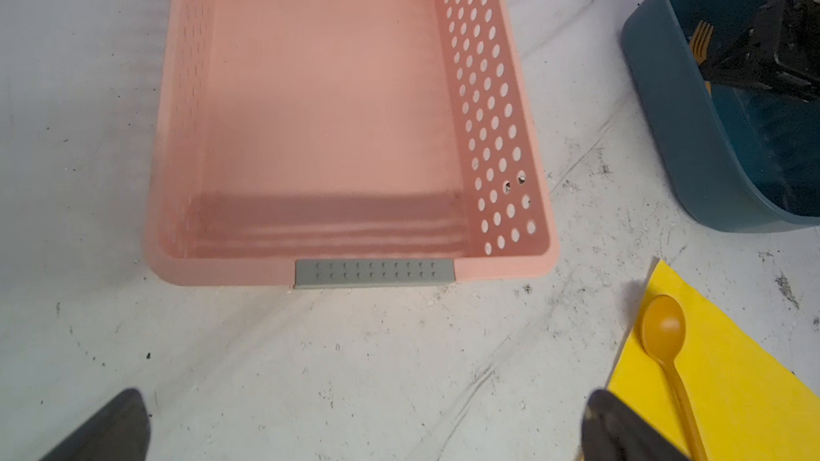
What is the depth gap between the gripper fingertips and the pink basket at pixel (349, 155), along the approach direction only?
roughly 9.0 in
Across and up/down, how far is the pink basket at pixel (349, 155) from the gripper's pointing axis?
left by 0.5 in / down by 1.8 in
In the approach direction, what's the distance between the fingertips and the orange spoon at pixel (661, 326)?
roughly 6.7 in
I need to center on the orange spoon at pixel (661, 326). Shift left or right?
right
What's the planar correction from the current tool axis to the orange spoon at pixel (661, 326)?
right by 8.5 in / down by 5.9 in
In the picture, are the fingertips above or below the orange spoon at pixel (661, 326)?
below
